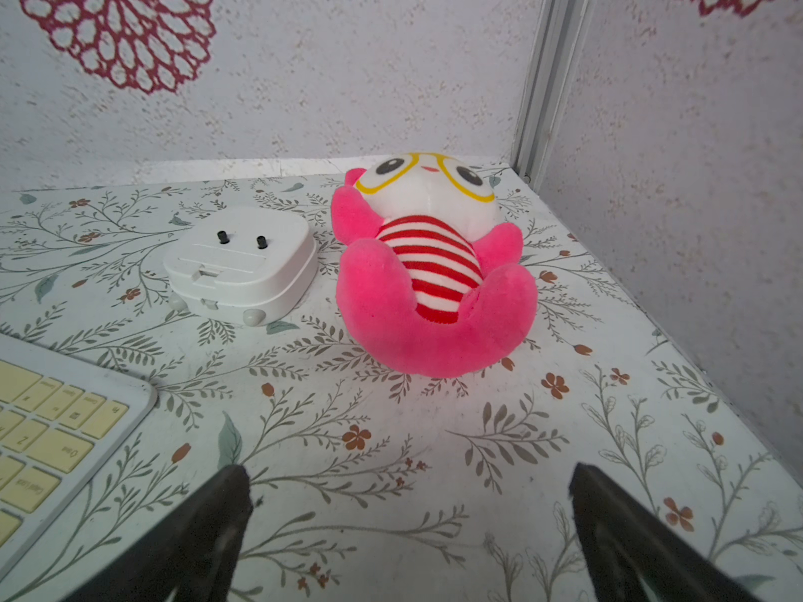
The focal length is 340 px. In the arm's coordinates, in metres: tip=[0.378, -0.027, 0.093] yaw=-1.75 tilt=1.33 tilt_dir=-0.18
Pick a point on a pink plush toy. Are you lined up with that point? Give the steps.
Pink plush toy: at (436, 289)
Where the gripper would land, going straight down: (411, 571)
Error right in the picture ≈ 0.013 m
Error up in the picture ≈ 0.104 m
Picture right, in the arm's axes = (cos(yaw), sin(yaw)) = (cos(-1.75), sin(-1.75)) = (-0.178, -0.984)
Picture up, in the arm's axes = (-sin(yaw), cos(yaw)) = (0.984, -0.178)
Move = error right * picture right + error up * picture up = 0.013 * (-0.178, -0.984) + 0.104 * (0.984, -0.178) = (0.100, -0.031) m
Target = tip + move = (0.378, -0.027) + (0.100, -0.031) = (0.478, -0.058) m
Length of the move = sqrt(0.100^2 + (-0.031)^2) = 0.105 m
Lined up (within 0.02 m)? 0.105 >= 0.02, so no
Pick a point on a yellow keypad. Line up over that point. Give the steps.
Yellow keypad: at (28, 490)
Where the gripper would land, going straight down: (411, 571)
Error right in the picture ≈ -0.188 m
Error up in the picture ≈ 0.026 m
Picture right, in the arm's axes = (cos(yaw), sin(yaw)) = (cos(-1.75), sin(-1.75)) = (-0.178, -0.984)
Picture up, in the arm's axes = (-sin(yaw), cos(yaw)) = (0.984, -0.178)
Move = error right * picture right + error up * picture up = -0.188 * (-0.178, -0.984) + 0.026 * (0.984, -0.178) = (0.059, 0.180) m
Target = tip + move = (0.378, -0.027) + (0.059, 0.180) = (0.437, 0.153) m
Length of the move = sqrt(0.059^2 + 0.180^2) = 0.189 m
Lined up already (within 0.02 m)? 0.189 >= 0.02, so no
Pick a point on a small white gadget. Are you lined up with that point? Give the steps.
Small white gadget: at (242, 264)
Where the gripper would land, going straight down: (411, 571)
Error right in the picture ≈ -0.118 m
Error up in the picture ≈ 0.148 m
Picture right, in the arm's axes = (cos(yaw), sin(yaw)) = (cos(-1.75), sin(-1.75)) = (-0.178, -0.984)
Picture up, in the arm's axes = (-sin(yaw), cos(yaw)) = (0.984, -0.178)
Move = error right * picture right + error up * picture up = -0.118 * (-0.178, -0.984) + 0.148 * (0.984, -0.178) = (0.167, 0.090) m
Target = tip + move = (0.378, -0.027) + (0.167, 0.090) = (0.545, 0.063) m
Length of the move = sqrt(0.167^2 + 0.090^2) = 0.190 m
Lined up (within 0.02 m)? 0.190 >= 0.02, so no
